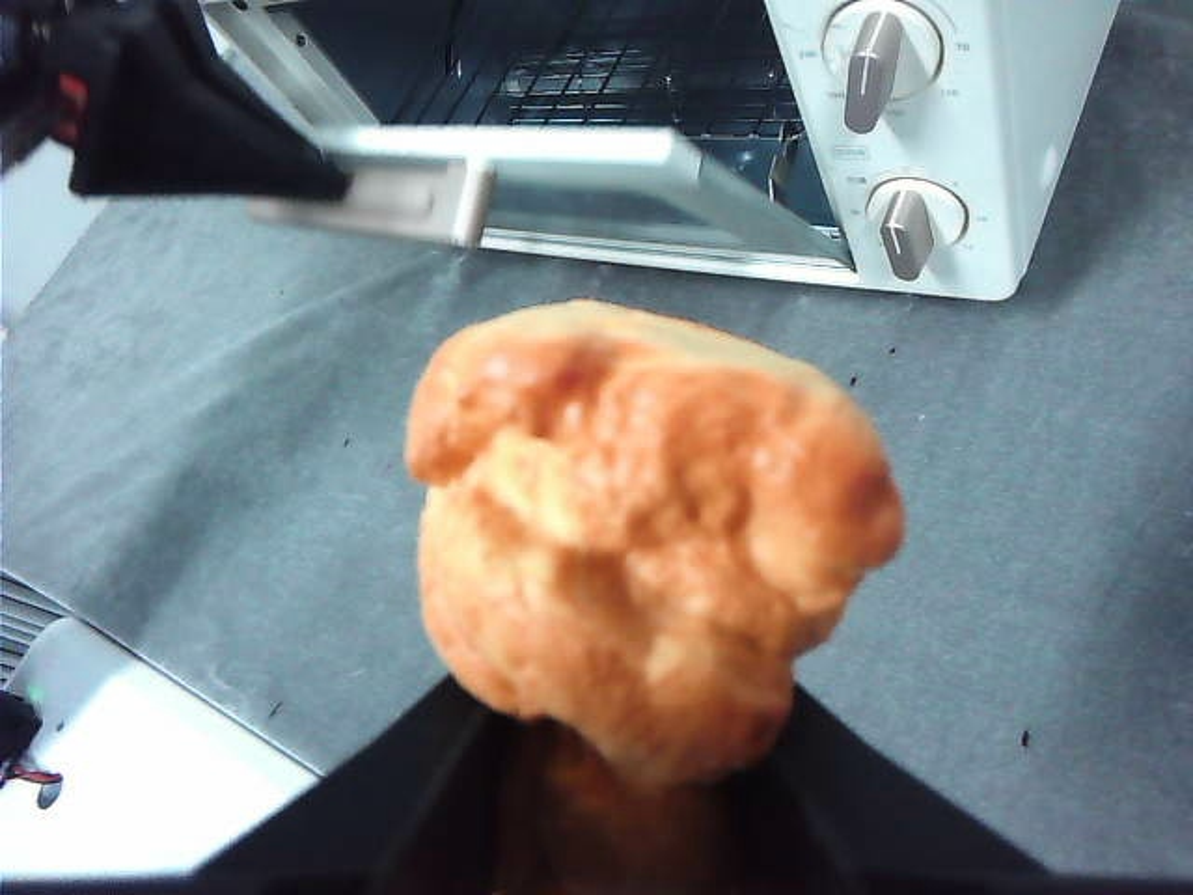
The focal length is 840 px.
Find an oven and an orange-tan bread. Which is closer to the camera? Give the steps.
Oven: pixel (1007, 131), depth ≈ 27.2 cm
Orange-tan bread: pixel (644, 532), depth ≈ 7.7 cm
Compare the depths: 7.7 < 27.2
Closer: orange-tan bread
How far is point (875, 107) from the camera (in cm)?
25.9
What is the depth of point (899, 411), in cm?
36.6
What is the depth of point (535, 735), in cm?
8.9
